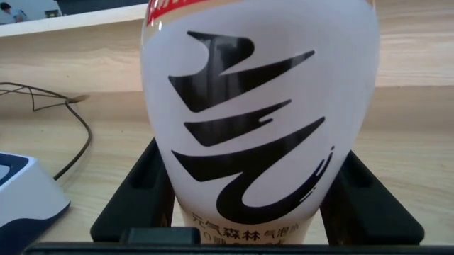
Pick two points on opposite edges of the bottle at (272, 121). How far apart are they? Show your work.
Actual size ≈ 6.6 cm
Opposite edges: (150, 121), (362, 121)
Size in the image = 362 - 150 = 212 px
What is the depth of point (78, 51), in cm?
50.3
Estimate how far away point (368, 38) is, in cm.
5.8
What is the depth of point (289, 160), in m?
0.066
